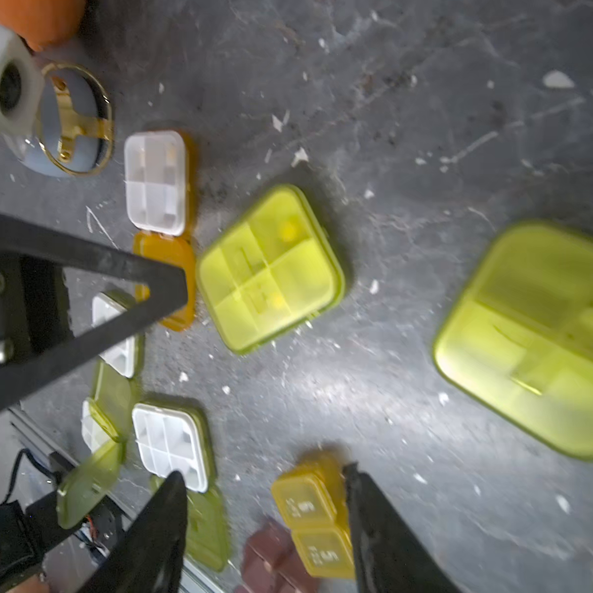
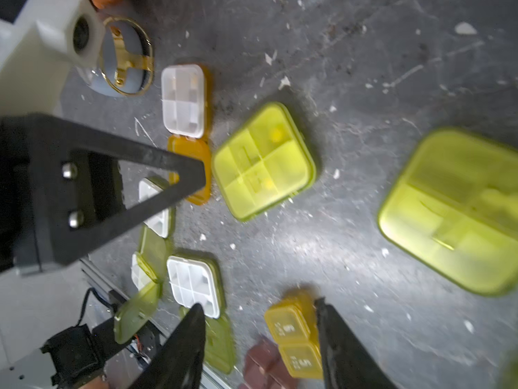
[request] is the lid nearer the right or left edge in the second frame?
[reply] right
